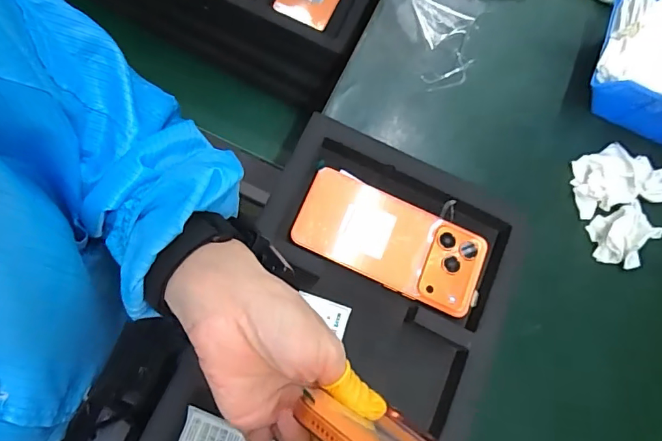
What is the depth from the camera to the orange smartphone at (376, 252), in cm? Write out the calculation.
Opposite edges: (303, 200), (478, 283)
Actual size across the line of sight ≈ 17.1 cm
Apparent size = √((478 − 303)² + (283 − 200)²) = 194 px
Focal length ≈ 470 px
Distance = focal length × actual size / apparent size = 470 × 17.1 / 194 = 41.4 cm
